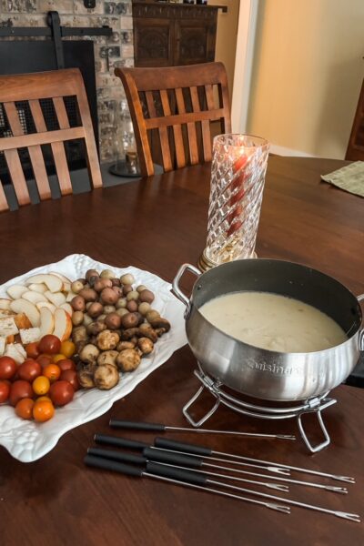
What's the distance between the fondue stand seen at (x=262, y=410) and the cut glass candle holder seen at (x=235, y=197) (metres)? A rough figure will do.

Around 0.36 m.

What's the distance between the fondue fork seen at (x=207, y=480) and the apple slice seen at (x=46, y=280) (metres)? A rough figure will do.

Around 0.37 m.

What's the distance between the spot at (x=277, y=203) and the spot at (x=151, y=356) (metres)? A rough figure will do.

Around 0.59 m.

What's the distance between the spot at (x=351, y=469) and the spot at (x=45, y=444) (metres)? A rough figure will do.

Around 0.33 m.

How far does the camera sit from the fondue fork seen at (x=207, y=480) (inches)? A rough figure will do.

Approximately 29 in.

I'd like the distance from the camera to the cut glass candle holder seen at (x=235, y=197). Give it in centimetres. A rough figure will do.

Depth: 104 cm.

